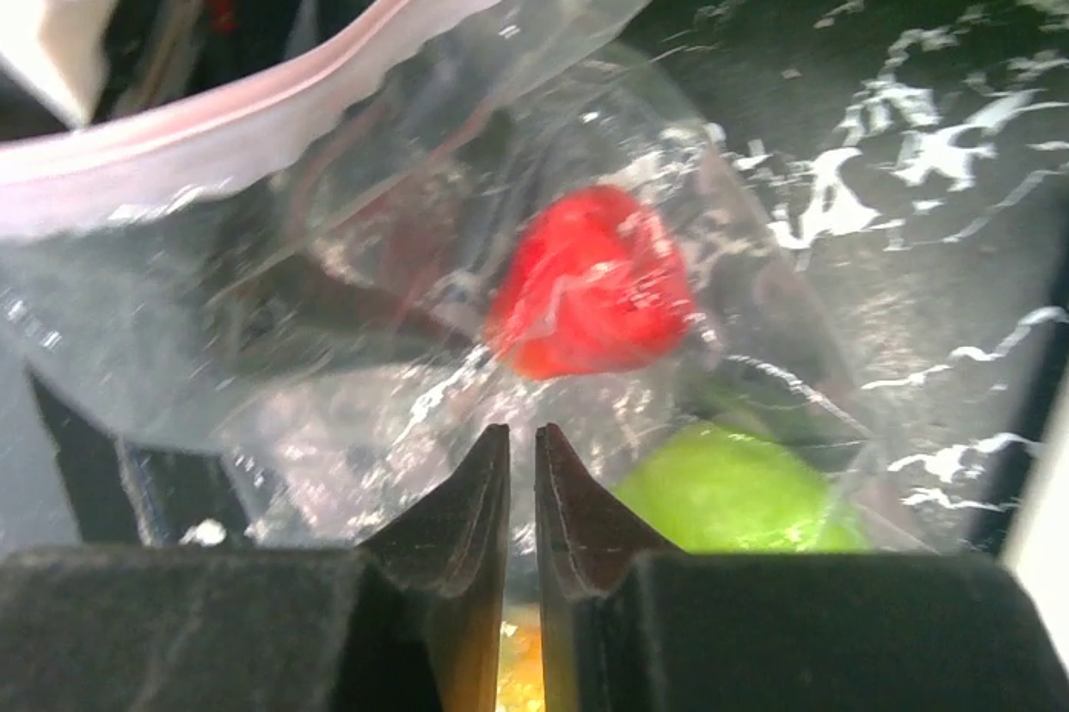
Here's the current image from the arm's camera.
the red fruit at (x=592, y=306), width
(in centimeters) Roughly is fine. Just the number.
7
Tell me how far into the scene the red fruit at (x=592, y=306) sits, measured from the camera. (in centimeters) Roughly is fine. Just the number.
22
